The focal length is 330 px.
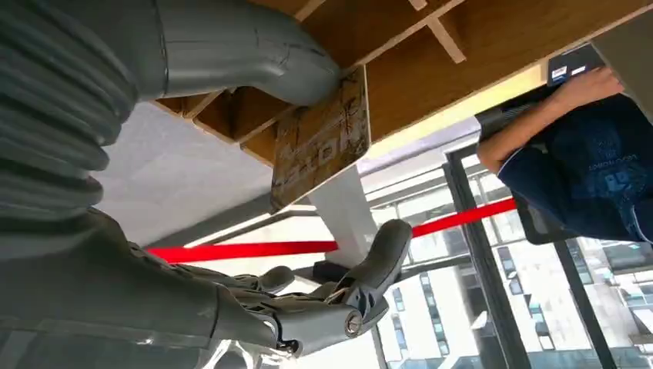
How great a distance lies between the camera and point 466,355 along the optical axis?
3.25 m

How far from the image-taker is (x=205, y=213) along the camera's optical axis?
12.472 feet

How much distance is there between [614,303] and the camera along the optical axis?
2.85 meters

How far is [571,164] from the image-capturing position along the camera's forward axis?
2.527 feet

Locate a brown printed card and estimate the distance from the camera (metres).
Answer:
(321, 146), 0.120 metres

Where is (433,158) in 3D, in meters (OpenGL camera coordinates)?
(1.013, 0.275, -3.206)

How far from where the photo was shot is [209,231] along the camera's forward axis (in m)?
3.60

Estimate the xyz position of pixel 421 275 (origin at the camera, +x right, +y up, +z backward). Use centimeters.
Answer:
(98.0, -92.7, -348.1)

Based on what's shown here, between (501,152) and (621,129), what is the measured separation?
0.779 ft

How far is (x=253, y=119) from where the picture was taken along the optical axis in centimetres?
15.2

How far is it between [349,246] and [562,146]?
29.05 inches

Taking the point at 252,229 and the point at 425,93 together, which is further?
the point at 252,229

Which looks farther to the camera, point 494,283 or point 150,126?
point 494,283

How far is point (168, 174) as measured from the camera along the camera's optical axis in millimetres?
2720

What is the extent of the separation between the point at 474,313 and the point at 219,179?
277.0cm

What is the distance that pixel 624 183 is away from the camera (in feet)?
2.35

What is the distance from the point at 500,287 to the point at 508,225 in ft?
1.98

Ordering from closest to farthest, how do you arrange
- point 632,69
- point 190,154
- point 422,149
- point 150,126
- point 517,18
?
point 517,18 → point 632,69 → point 150,126 → point 190,154 → point 422,149
